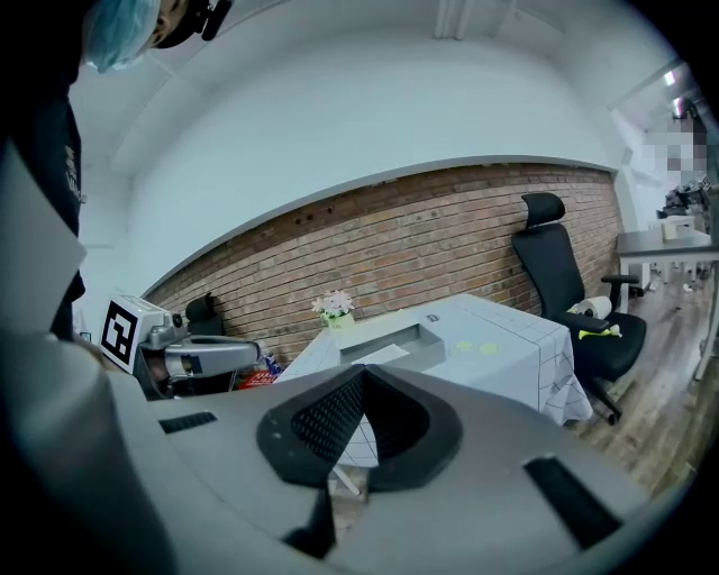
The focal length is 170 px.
The distance from the camera to pixel x=297, y=313 is 96.2 cm.
The depth at the open box at x=393, y=347 is 43.8 cm.
The distance from the camera to pixel x=358, y=327 is 57.0 cm.
Comparing pixel x=470, y=380 and pixel x=381, y=208, the smaller distance from the camera belongs to pixel x=470, y=380.
In this image, the depth of pixel x=385, y=266 is roughly 88.2 cm.
The Euclidean distance from pixel x=381, y=208 to the open box at x=393, y=347 measures 71.3 cm.
The camera is separated from pixel x=400, y=181 by 83.0 cm.
